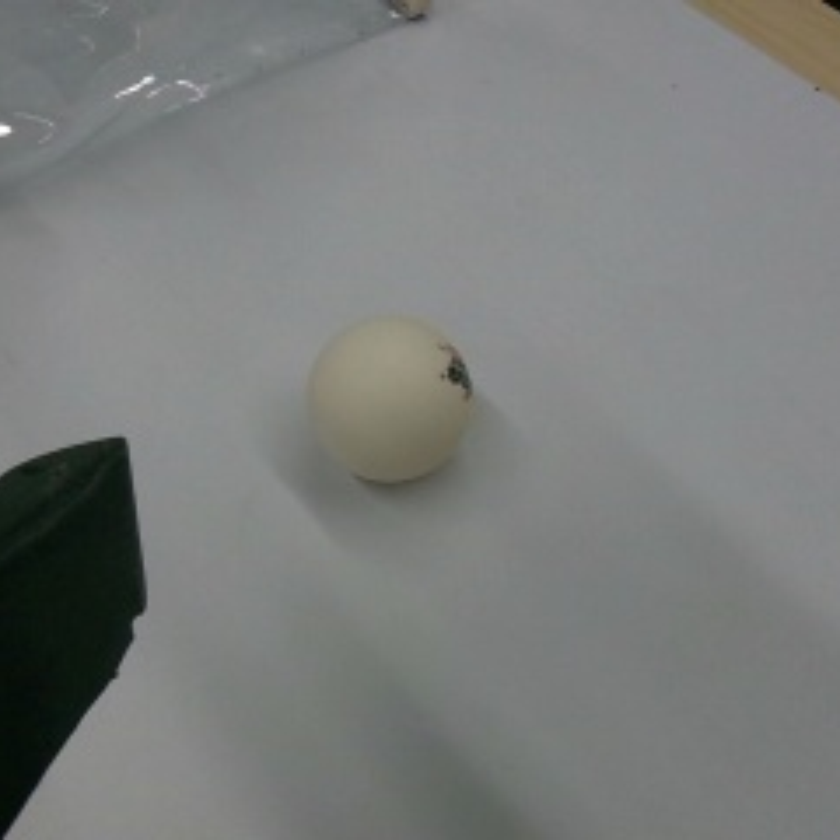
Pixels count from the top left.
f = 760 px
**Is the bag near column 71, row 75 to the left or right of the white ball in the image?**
left

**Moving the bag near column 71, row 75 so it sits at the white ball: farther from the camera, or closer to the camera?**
closer

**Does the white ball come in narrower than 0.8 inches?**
no

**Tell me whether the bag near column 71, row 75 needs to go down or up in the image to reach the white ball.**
down

